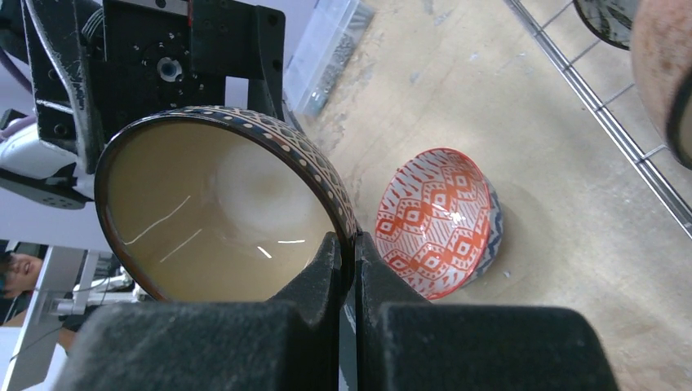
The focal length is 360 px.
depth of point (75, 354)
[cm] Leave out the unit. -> 3
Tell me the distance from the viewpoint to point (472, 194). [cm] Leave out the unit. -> 29
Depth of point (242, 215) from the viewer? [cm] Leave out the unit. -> 16
